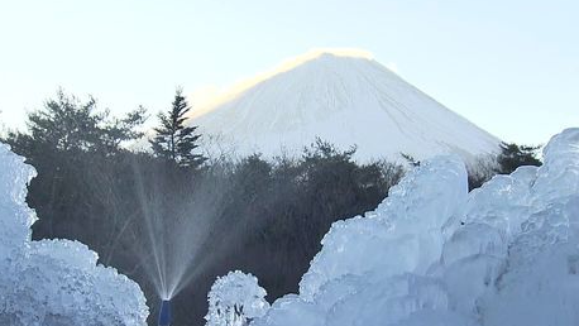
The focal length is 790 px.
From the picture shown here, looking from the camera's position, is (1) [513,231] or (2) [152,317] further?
(2) [152,317]

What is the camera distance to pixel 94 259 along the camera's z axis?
4.15 meters

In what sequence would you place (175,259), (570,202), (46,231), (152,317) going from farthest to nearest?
1. (175,259)
2. (46,231)
3. (152,317)
4. (570,202)

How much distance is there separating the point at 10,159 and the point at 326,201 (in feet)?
60.8

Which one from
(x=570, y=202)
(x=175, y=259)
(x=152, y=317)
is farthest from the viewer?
(x=175, y=259)

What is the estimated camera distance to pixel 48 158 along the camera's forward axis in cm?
1870

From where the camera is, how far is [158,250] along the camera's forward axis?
17342 mm

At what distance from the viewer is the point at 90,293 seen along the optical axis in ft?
11.2

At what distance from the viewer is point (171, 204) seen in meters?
19.7

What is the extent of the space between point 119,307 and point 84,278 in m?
0.50

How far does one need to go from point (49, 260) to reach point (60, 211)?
14409 mm

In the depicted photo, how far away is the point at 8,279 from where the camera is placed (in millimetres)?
2953

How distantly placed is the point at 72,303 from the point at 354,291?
192 centimetres

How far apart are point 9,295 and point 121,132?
25.5m

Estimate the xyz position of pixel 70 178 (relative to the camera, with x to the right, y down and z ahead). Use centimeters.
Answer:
(-515, 37, 1840)

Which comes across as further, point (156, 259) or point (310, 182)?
point (310, 182)

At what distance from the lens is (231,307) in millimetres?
5252

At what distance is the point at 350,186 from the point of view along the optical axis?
23199mm

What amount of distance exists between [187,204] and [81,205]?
2961 mm

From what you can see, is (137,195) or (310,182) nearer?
(137,195)

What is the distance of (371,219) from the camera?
6.76 ft

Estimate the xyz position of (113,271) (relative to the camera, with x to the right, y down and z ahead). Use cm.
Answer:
(-95, 58, 420)

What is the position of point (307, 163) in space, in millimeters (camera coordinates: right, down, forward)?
(627, 23, 27292)
